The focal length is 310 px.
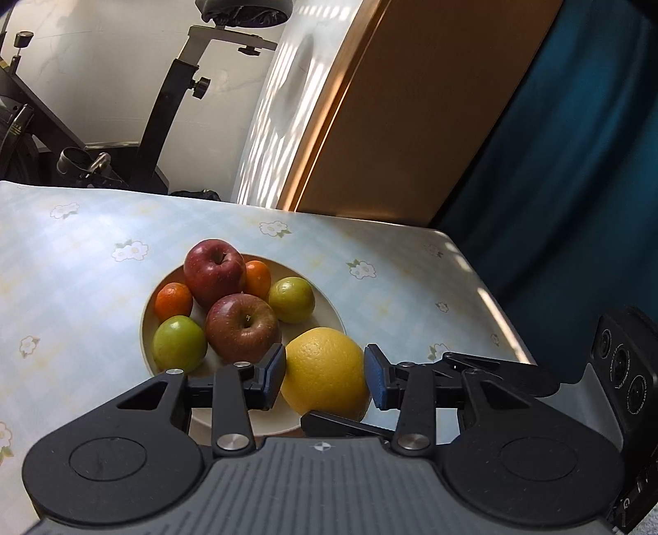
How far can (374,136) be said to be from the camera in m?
0.443

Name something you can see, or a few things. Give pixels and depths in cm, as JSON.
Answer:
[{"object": "bench", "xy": [391, 264], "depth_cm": 47.4}, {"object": "yellow-green fruit", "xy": [292, 299], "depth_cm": 29.3}, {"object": "plate", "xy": [329, 307], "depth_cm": 32.6}]

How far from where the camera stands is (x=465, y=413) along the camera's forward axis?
0.079 meters

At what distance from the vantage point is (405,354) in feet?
1.160

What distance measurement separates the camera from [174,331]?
0.708 ft

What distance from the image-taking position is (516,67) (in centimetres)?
37.0

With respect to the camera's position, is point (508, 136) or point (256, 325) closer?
point (256, 325)

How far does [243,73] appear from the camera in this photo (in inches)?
30.77

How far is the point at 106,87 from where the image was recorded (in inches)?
24.83

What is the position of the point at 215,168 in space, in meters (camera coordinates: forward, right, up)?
(1.013, -0.391, 0.396)

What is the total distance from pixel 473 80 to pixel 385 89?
168 mm

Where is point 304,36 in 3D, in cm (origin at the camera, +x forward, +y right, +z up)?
(53.2, -4.3, 54.6)

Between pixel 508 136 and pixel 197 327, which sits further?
pixel 508 136

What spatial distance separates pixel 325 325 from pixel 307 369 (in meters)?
0.178

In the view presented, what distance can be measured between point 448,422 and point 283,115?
2.141ft

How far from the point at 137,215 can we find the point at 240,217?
0.146m

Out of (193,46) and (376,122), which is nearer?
(376,122)

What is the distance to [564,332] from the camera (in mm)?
442
